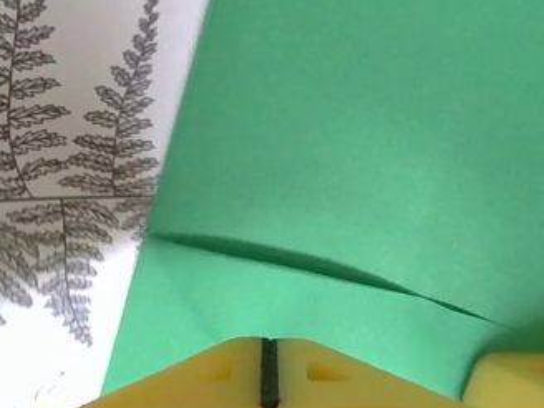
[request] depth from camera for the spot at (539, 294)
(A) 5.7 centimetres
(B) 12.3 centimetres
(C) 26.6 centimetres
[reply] B
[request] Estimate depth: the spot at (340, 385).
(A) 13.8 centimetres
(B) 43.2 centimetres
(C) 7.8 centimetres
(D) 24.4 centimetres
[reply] C
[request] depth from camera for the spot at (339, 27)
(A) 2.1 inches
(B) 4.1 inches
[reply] B
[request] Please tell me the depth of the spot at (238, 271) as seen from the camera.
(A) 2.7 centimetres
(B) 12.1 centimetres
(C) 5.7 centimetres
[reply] B
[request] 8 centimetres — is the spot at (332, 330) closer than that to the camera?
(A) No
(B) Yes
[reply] A
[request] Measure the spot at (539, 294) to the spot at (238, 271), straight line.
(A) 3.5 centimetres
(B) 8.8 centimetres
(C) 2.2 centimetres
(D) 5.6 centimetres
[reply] D
